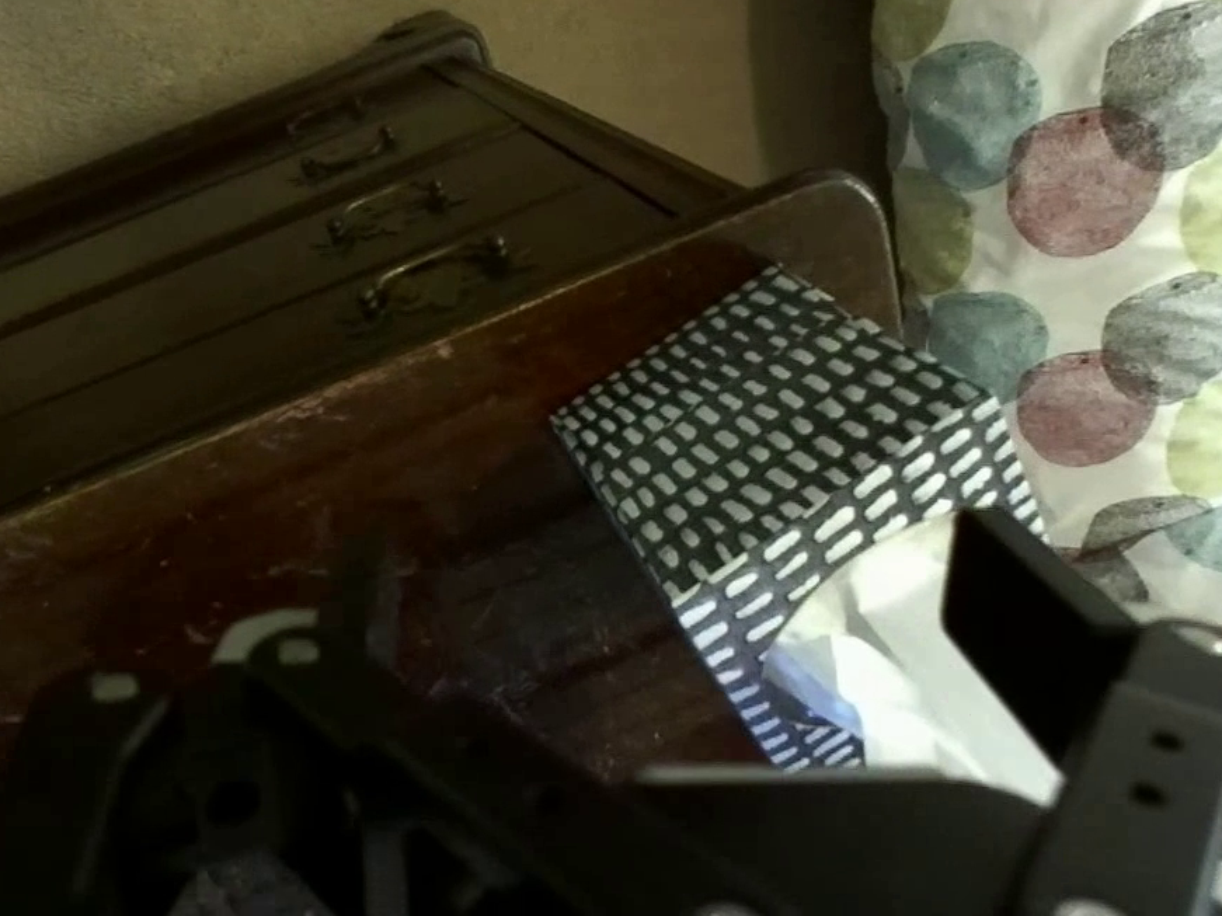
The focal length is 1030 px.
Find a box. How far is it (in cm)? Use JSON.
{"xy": [770, 424], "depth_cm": 33.4}
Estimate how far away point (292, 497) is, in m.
0.408
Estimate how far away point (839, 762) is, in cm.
34.6
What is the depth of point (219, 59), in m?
1.088
